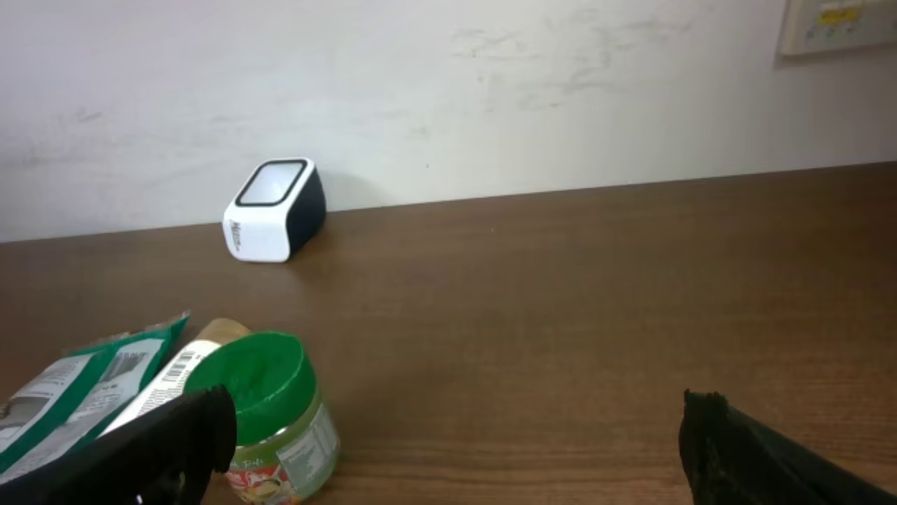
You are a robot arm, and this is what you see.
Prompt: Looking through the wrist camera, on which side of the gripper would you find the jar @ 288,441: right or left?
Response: left

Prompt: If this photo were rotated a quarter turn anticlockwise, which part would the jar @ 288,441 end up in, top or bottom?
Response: bottom

